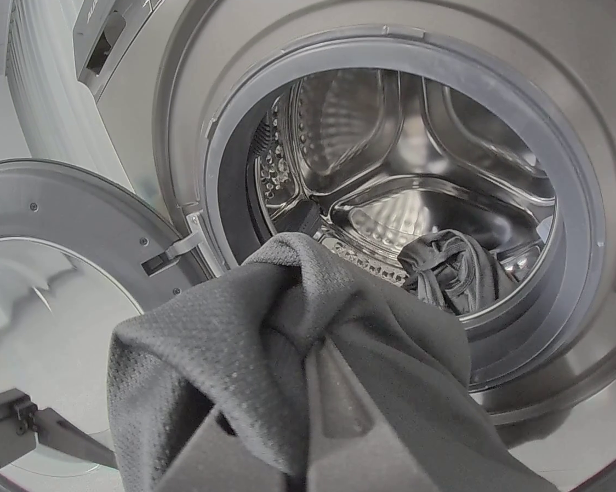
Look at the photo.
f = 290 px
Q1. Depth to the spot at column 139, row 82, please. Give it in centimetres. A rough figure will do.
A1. Its depth is about 22 centimetres.

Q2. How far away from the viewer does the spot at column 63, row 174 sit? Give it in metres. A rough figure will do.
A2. The depth is 0.23 metres.

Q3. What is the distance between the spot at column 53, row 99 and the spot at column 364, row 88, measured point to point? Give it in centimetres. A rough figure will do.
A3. ~237 centimetres

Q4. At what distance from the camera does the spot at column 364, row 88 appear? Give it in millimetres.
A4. 398 millimetres or so.

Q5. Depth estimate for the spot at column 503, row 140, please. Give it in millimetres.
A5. Roughly 343 millimetres.

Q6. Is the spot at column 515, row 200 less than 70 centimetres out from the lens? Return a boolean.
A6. True

